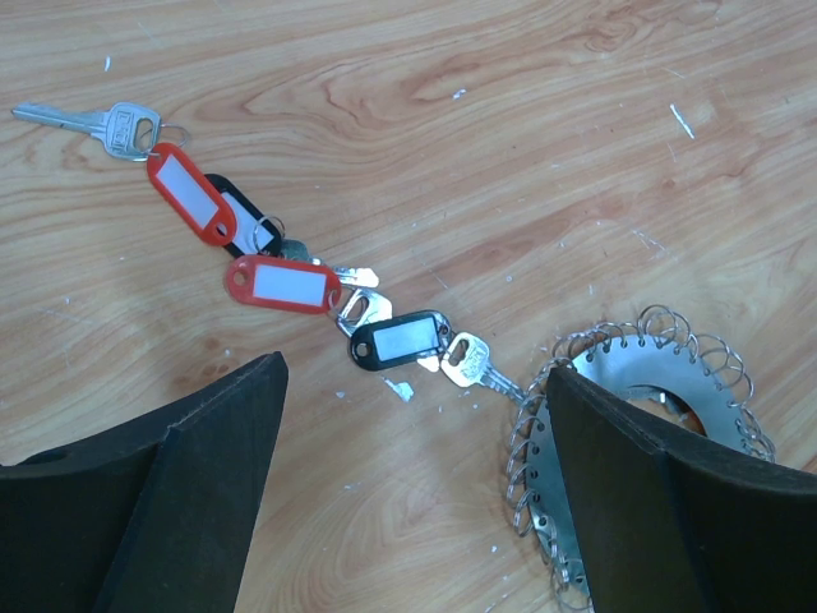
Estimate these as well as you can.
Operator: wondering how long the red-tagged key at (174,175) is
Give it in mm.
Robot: Around 49 millimetres, longest side.
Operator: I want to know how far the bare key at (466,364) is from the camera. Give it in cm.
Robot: It's roughly 24.0 centimetres from the lens.
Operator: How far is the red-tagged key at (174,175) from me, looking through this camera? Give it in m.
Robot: Around 0.205 metres.
